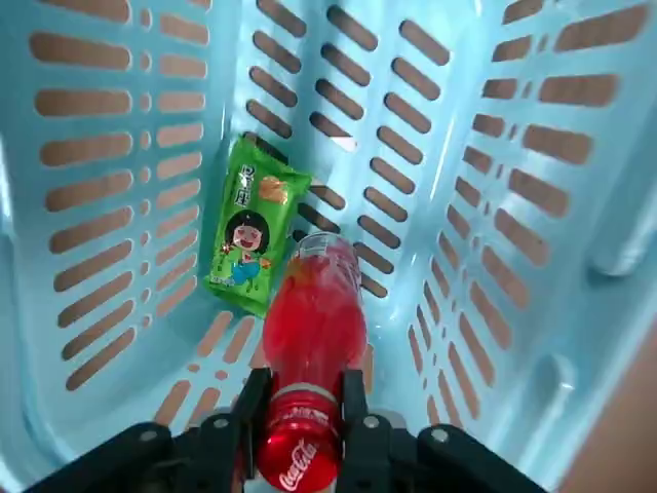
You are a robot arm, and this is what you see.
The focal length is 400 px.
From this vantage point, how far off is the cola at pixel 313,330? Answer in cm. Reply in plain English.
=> Depth: 16 cm.
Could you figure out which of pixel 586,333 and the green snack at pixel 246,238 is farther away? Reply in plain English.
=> I think the green snack at pixel 246,238.
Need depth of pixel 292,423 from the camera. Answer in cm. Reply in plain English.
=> About 12 cm from the camera.
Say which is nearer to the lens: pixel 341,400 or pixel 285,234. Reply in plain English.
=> That's pixel 341,400.
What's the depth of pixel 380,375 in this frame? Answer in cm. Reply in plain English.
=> I'd say 28 cm.
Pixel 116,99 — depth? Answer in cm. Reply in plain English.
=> Roughly 18 cm.
